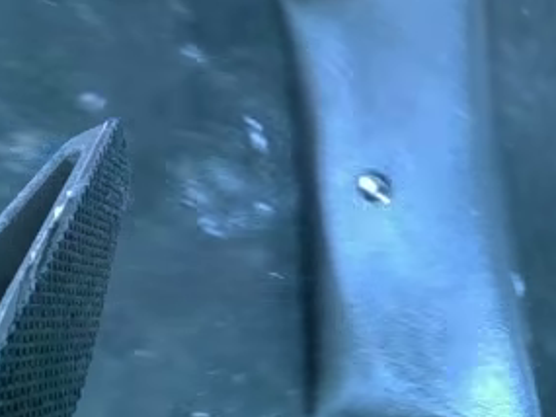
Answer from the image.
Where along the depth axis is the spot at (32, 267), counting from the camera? 9 centimetres
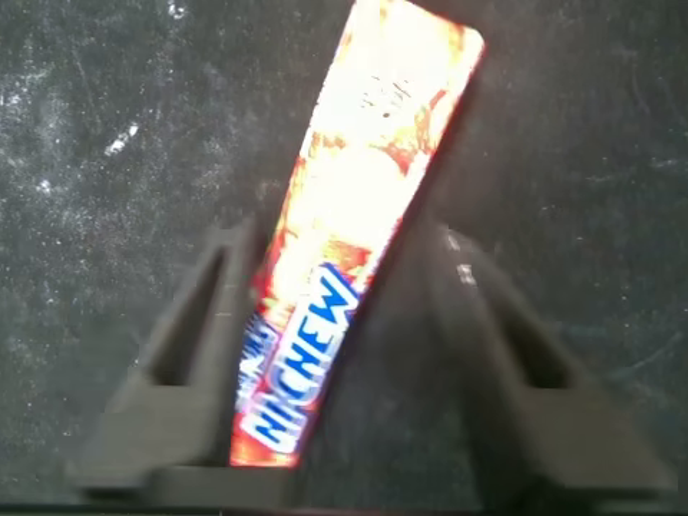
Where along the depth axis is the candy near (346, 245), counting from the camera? 11 centimetres
